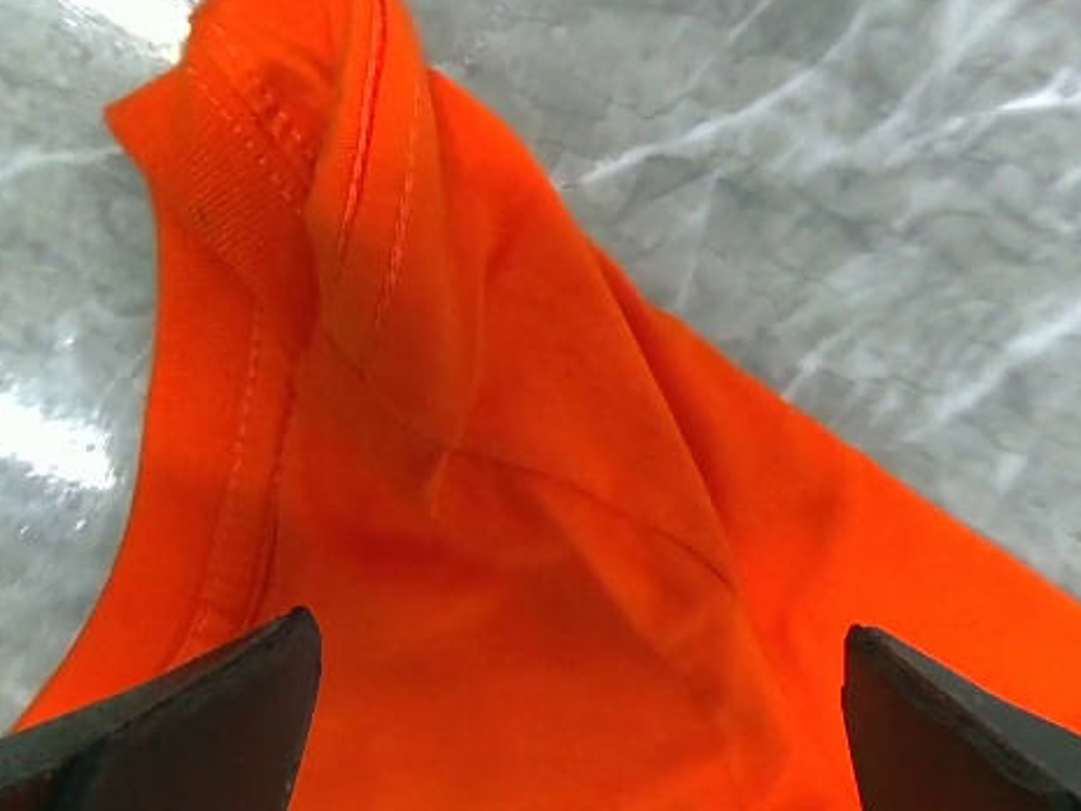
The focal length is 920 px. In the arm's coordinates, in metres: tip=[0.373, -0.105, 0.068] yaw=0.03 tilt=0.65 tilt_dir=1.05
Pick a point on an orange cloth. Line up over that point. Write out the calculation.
Orange cloth: at (525, 597)
Spot straight below the gripper: (502, 545)
Gap right in the image ≈ 0.006 m
Gap up in the image ≈ -0.014 m
Image right, in the arm's axes = (cos(yaw), sin(yaw)) = (cos(0.03), sin(0.03)) = (1.000, 0.030)
Image up, in the arm's axes = (-sin(yaw), cos(yaw)) = (-0.030, 1.000)
Move = gap right × image right + gap up × image up = 0.006 × (1.000, 0.030) + (-0.014) × (-0.030, 1.000) = (0.006, -0.014) m
Goal = tip + move = (0.373, -0.105) + (0.006, -0.014) = (0.379, -0.119) m
Length of the move = √(0.006² + (-0.014)²) = 0.015 m
Lined up before the move (within 0.02 m)? 0.015 < 0.02, so yes
